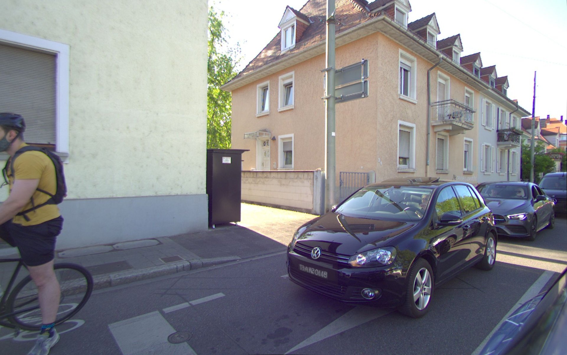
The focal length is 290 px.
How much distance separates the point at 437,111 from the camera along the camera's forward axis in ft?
51.7

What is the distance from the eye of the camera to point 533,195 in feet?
28.0

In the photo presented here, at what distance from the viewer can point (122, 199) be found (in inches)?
235

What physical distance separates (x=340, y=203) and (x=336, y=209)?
20cm

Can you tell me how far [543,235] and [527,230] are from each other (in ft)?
3.38

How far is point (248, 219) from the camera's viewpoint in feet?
28.3

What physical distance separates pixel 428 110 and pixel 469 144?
273 inches

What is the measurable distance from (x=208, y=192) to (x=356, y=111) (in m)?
8.11

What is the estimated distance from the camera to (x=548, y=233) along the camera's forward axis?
7798 mm

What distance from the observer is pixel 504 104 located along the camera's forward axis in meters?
24.0

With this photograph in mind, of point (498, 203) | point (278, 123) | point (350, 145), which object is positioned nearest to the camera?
point (498, 203)

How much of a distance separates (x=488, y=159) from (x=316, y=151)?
1586cm

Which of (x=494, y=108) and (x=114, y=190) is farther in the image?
(x=494, y=108)

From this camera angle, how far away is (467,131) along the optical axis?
18619 mm

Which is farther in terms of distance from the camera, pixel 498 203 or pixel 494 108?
pixel 494 108

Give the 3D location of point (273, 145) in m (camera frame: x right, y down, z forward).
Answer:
(-0.34, -1.64, 17.35)

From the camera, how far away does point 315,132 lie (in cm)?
1477

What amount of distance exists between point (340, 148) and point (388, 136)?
6.93ft

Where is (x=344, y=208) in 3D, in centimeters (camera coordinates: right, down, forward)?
(106, 54, 480)

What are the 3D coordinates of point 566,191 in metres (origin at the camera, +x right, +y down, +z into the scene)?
(10.93, 0.64, 11.17)

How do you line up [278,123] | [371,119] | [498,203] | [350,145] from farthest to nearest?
[278,123] > [350,145] > [371,119] > [498,203]

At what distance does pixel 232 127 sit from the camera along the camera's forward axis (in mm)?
20942

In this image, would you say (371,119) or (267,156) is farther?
(267,156)
